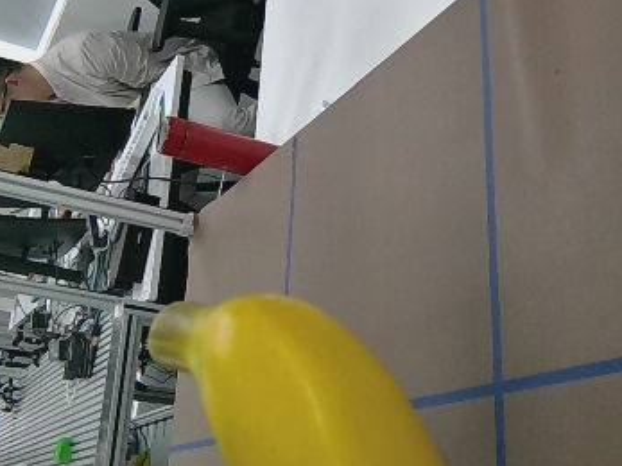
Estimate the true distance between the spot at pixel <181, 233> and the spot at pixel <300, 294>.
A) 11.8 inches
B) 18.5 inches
B
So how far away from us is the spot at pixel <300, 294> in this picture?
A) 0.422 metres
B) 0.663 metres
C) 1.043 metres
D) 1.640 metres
C
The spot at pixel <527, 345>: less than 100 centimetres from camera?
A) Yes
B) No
A
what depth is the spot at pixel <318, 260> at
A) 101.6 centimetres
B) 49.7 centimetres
A
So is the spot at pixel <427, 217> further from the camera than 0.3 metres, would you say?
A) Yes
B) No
A
